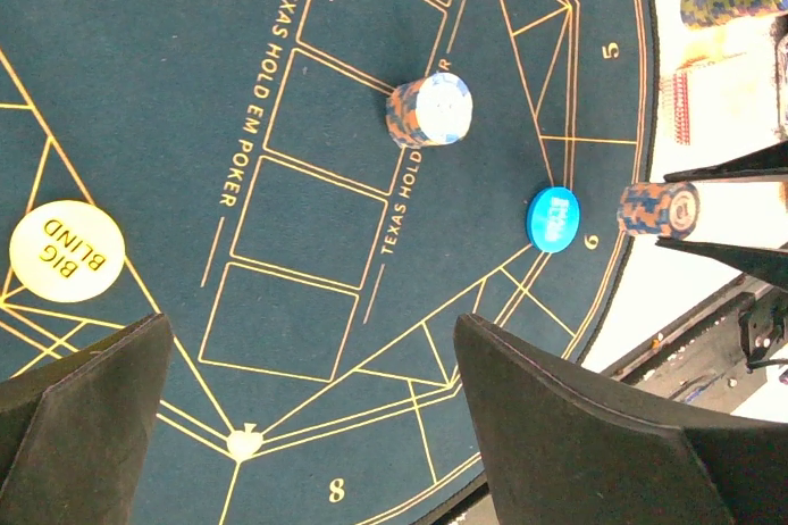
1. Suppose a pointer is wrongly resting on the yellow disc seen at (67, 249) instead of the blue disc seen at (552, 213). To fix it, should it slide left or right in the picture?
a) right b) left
a
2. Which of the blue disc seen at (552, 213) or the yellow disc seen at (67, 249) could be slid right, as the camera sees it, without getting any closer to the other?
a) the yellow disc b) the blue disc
b
